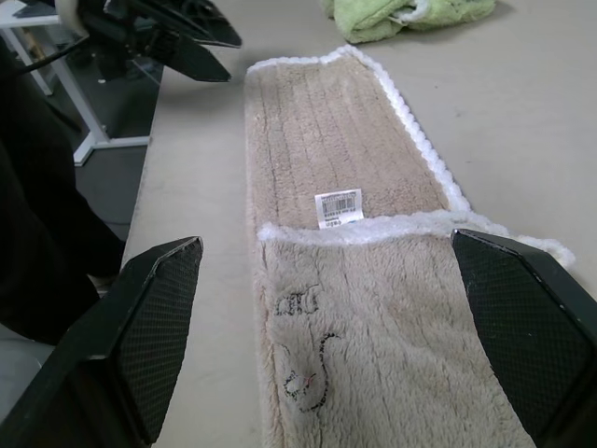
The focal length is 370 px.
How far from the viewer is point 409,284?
161 mm

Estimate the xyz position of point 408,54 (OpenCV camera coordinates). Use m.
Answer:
(0.095, -0.143, 0.310)

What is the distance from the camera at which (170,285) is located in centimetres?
7.8

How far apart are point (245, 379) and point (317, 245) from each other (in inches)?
2.75

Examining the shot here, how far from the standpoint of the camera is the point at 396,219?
186mm

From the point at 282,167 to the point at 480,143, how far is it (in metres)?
0.121

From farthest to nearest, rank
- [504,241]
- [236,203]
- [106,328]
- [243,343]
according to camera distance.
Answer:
1. [236,203]
2. [243,343]
3. [504,241]
4. [106,328]

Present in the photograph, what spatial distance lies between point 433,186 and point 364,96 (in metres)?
0.105

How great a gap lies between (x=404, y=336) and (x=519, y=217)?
90 millimetres

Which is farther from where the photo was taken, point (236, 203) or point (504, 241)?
point (236, 203)

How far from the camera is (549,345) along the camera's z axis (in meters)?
0.065

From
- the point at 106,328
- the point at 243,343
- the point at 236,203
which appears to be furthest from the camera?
the point at 236,203

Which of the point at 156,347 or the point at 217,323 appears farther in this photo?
the point at 217,323

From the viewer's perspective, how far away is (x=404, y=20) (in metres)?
0.324

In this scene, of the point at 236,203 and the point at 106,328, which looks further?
the point at 236,203

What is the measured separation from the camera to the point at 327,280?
168 millimetres

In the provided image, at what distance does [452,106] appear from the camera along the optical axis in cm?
25.2

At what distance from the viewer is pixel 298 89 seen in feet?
0.946

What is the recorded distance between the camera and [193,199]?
0.226 meters

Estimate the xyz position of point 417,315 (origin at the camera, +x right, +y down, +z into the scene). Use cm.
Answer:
(5.0, 3.8, 15.1)

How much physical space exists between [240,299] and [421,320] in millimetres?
80

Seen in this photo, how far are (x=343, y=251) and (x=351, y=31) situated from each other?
0.241 metres

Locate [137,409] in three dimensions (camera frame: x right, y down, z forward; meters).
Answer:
(-0.027, 0.031, 0.061)
